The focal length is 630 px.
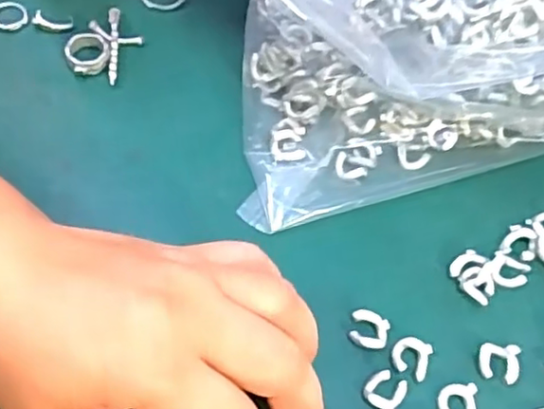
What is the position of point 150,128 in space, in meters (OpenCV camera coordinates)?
(-0.060, -0.036, 0.303)

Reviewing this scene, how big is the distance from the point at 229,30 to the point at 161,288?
18.9cm

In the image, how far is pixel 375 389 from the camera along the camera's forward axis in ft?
0.80

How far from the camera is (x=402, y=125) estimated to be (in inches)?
12.20

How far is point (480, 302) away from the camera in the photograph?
268mm

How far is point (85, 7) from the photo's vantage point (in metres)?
0.33

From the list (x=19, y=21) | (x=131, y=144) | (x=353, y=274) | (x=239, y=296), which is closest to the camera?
(x=239, y=296)

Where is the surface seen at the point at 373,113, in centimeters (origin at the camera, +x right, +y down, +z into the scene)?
(4.8, -4.3, 31.3)

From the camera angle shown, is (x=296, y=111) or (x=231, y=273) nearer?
(x=231, y=273)

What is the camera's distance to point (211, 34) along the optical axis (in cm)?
33.6

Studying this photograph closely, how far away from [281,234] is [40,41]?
0.547 feet

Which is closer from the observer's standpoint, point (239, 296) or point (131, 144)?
point (239, 296)

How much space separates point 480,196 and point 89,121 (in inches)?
7.37

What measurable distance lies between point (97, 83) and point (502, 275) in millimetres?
211

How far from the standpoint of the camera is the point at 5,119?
11.71 inches

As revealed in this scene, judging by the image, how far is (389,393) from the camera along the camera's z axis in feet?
0.80

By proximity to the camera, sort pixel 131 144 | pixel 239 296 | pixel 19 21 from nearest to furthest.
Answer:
pixel 239 296 → pixel 131 144 → pixel 19 21

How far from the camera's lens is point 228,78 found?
0.32m

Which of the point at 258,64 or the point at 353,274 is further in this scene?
the point at 258,64

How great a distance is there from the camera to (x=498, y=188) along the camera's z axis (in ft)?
0.98

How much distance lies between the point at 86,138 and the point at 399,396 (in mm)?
183

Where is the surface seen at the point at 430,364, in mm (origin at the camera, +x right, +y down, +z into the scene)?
(63, 64, 253)

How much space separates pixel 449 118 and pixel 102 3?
18.8cm
